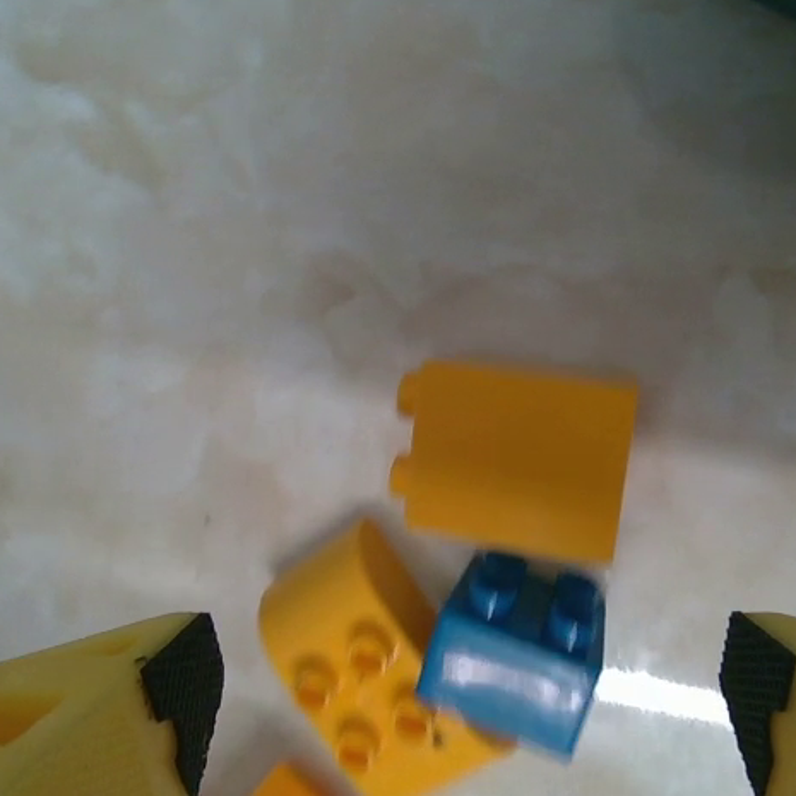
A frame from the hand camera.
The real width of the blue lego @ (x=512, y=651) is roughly 3.1 cm.
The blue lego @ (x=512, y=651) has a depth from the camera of 12.3 cm.
